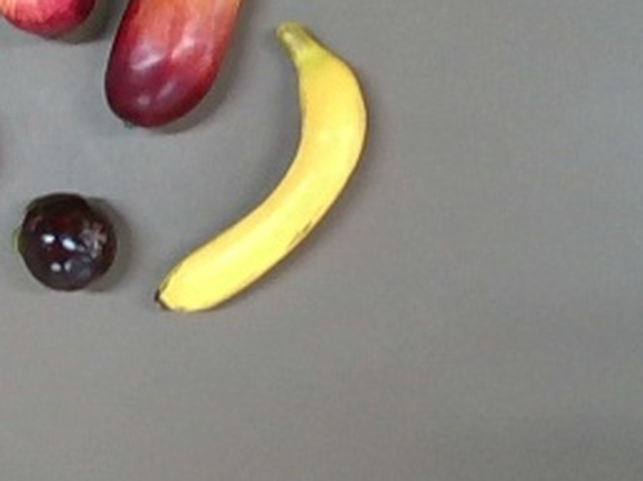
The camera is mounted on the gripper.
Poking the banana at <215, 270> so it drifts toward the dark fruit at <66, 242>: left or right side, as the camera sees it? Right
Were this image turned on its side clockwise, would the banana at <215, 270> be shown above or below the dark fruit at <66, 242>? Below
